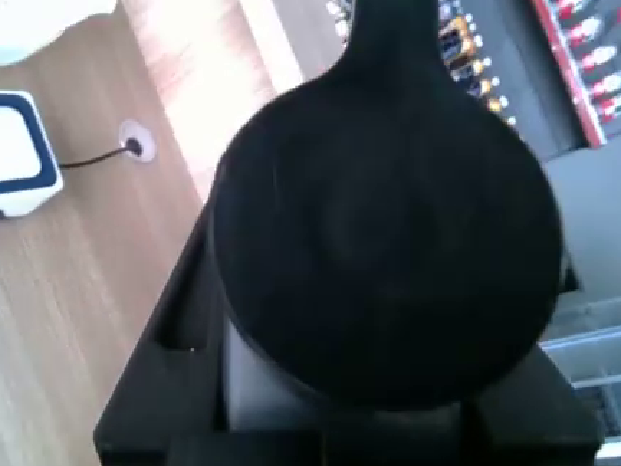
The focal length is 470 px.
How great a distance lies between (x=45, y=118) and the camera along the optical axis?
1.326ft

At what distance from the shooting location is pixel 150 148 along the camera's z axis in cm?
51.5

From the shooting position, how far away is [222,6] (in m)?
0.466

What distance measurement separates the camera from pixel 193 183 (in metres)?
0.525
